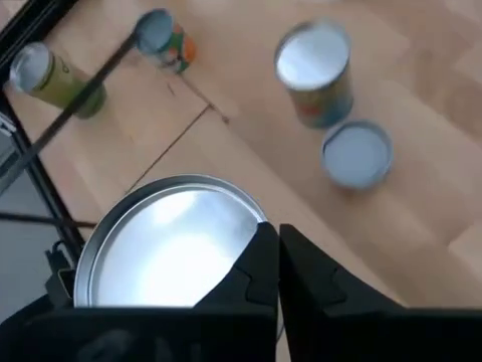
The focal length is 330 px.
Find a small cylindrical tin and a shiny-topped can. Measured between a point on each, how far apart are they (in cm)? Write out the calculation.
Small cylindrical tin: at (165, 43), depth ~ 40.3 cm
Shiny-topped can: at (312, 51), depth ~ 28.8 cm
Difference in the image plane ~ 17.0 cm
Depth difference = 40.3 - 28.8 = 11.5 cm
Distance = sqrt(difference in the image plane**2 + depth difference**2) = sqrt(17.0**2 + 11.5**2) = 20.5 cm
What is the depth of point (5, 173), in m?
0.540
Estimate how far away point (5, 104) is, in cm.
57.7
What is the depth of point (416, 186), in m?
0.322
